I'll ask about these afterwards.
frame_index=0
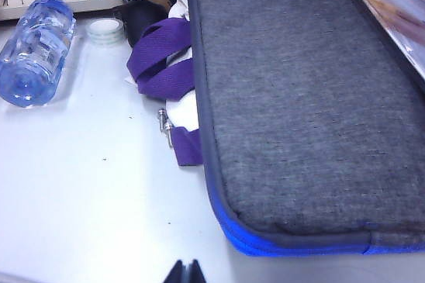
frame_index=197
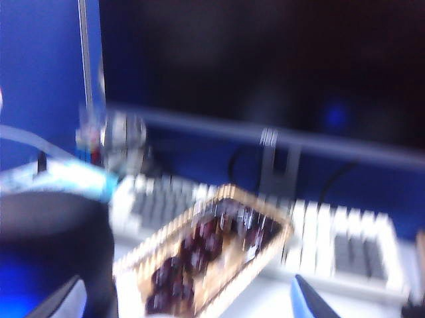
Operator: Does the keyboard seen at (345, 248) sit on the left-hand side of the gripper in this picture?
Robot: No.
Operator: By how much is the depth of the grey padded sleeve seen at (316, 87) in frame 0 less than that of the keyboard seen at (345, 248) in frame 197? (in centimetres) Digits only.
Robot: 15.8
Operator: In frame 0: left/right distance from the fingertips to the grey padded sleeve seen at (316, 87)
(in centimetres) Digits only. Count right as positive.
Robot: +7.5
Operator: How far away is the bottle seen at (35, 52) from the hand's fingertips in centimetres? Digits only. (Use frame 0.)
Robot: 30.3
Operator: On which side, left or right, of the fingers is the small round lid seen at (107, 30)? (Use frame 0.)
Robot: left
